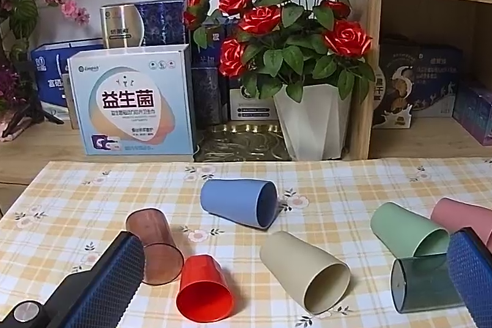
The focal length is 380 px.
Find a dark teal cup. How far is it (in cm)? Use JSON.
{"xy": [422, 284], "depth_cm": 37.7}
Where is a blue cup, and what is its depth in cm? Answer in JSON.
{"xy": [239, 201], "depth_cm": 52.7}
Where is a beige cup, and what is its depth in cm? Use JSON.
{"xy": [306, 272], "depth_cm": 38.7}
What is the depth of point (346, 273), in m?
0.41
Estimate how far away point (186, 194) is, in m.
0.62
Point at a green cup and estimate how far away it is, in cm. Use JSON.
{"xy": [410, 229], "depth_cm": 45.8}
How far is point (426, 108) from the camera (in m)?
1.01
